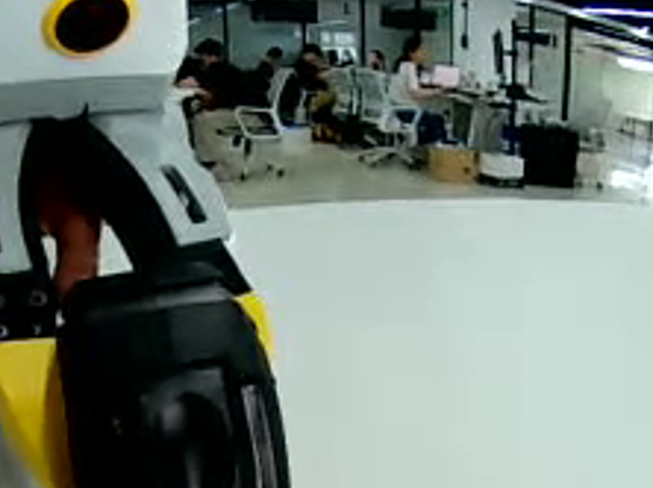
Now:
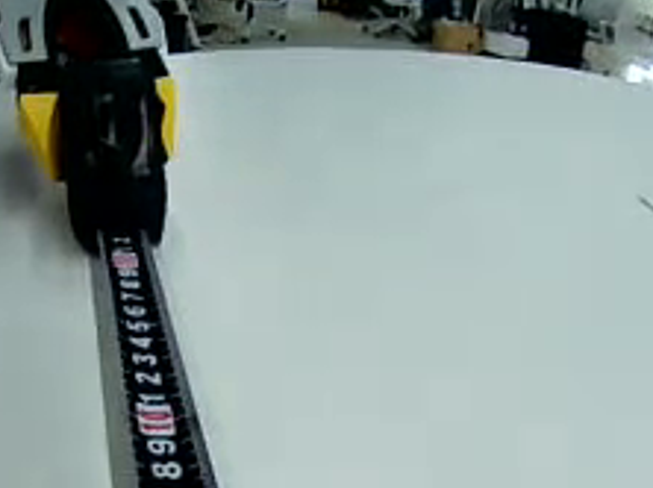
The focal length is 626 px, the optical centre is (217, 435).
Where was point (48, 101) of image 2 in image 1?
[39, 348]
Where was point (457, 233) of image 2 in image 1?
out of view
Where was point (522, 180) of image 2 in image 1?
out of view
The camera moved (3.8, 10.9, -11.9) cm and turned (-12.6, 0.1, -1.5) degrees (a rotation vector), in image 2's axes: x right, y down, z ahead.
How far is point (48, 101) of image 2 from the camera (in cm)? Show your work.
Same point in image 1: (39, 348)
Lens distortion: too large to triangulate
Depth: about 27.3 cm
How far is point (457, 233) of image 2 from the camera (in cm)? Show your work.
Same point in image 1: out of view, so can't triangulate
Depth: about 28.7 cm
